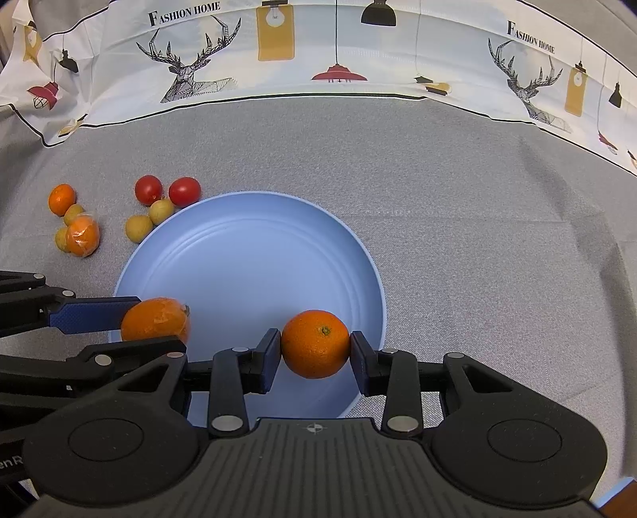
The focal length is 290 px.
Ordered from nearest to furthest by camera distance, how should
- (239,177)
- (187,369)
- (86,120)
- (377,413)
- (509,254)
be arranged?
1. (187,369)
2. (377,413)
3. (509,254)
4. (239,177)
5. (86,120)

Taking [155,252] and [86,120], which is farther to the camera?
[86,120]

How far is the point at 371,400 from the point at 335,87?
0.39 metres

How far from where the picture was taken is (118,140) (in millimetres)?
331

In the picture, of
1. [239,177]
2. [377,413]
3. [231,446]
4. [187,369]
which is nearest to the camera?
[231,446]

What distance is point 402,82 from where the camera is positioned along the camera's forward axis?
38.1cm

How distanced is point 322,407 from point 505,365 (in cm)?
15.0

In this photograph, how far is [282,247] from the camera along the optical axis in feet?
0.79

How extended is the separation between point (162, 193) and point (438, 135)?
329 millimetres

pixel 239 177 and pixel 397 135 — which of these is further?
pixel 397 135

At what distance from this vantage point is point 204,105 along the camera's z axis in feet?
1.17

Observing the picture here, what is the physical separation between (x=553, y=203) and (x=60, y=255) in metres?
0.58

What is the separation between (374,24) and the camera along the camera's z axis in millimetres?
367

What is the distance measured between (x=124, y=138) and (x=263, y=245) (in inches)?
11.63

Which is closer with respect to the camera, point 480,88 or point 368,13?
point 368,13

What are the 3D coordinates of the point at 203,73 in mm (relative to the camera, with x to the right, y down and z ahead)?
(-188, -325, 402)

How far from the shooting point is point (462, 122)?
1.114 feet

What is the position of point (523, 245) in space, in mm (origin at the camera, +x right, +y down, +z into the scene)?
(214, -22, 251)

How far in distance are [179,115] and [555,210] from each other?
509mm

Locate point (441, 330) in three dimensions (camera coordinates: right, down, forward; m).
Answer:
(0.098, 0.049, 0.213)

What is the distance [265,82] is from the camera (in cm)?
38.2

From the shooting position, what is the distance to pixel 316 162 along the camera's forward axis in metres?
0.30

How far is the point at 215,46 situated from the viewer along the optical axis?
395 millimetres
